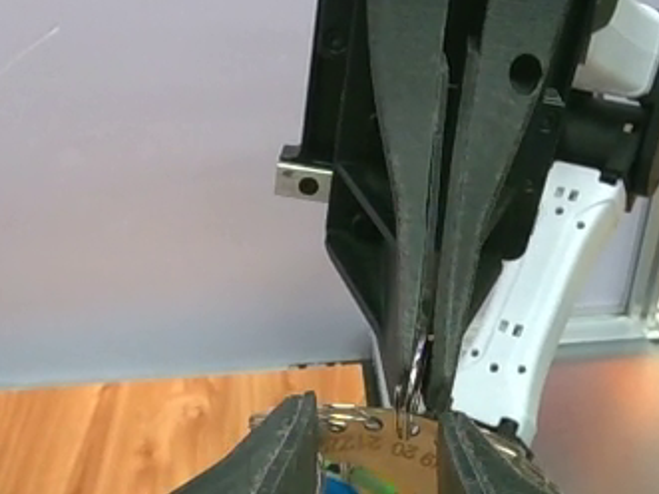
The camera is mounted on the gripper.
> From the camera's point of view, how much farther is pixel (299, 30) than pixel (363, 160) in centimeters?
~47.6 centimeters
> depth check: pixel (460, 479) beyond pixel (40, 403)? Reply YES or NO.
NO
> Can you tell if pixel (152, 84) is closer to the camera than pixel (395, 34)? Reply YES or NO.
NO
> From pixel (152, 84), how far is pixel (363, 160) in centimeters?
~53.1 centimeters
> Distance of pixel (80, 445) from the lens in centimeters?
~71.0 centimeters
> In the actual world, pixel (80, 445) is how far from pixel (395, 34) in centimeters?
~62.5 centimeters
> Between pixel (460, 479) and pixel (40, 403), how far is it in centimeters?
~73.6 centimeters
